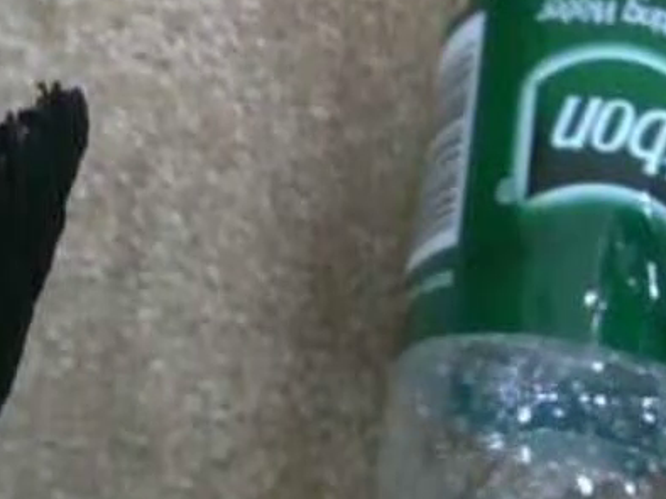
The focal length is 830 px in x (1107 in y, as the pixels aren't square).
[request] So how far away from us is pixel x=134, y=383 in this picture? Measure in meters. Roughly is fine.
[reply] 0.16 meters
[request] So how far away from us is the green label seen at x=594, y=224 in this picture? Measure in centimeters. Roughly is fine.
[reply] 11 centimeters
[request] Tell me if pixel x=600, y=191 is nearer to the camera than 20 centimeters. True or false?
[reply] true
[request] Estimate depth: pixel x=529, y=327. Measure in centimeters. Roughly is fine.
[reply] 11 centimeters
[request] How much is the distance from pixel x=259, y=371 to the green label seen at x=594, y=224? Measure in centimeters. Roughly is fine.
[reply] 7 centimeters
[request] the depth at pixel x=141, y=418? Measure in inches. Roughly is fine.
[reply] 6 inches
